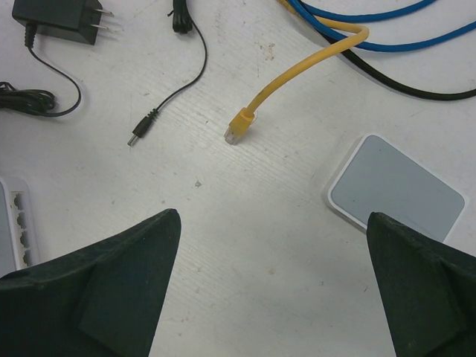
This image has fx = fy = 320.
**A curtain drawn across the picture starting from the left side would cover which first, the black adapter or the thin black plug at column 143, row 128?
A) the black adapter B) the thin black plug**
A

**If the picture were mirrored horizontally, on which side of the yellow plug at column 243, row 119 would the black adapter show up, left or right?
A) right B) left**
A

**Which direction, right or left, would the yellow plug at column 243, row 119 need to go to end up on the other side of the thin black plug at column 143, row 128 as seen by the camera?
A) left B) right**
A

